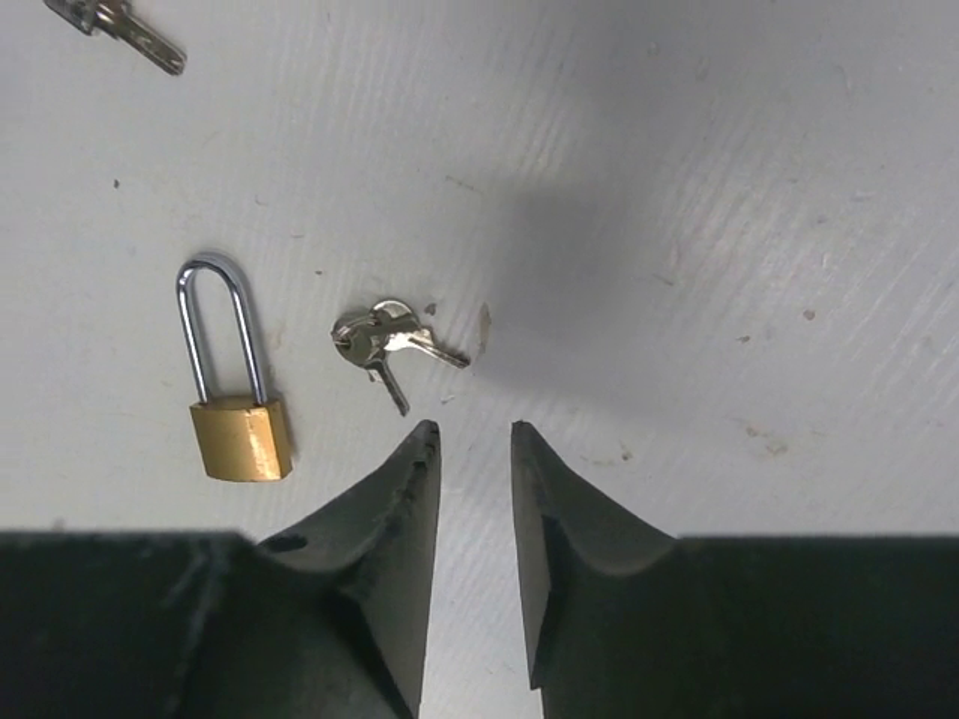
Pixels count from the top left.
hey, is the gripper to the right of the brass padlock right now? Return a boolean.
True
From the camera's perspective, does the hand sit right or left of the small key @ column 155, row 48?
Right
In the image, going from the small key to the brass padlock, is the direction up or down?
Down
